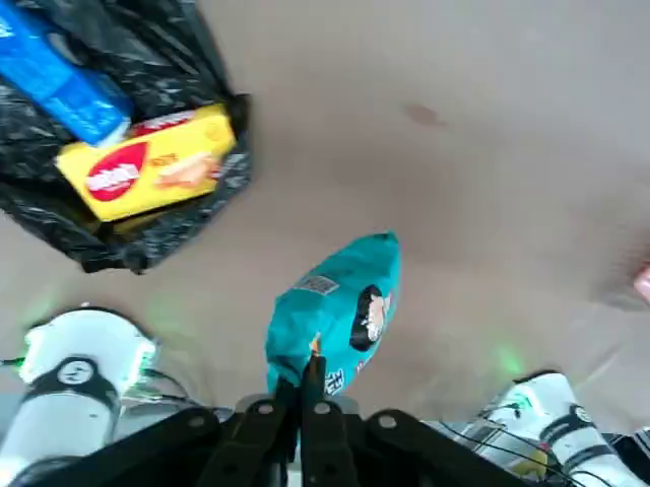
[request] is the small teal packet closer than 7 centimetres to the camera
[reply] no
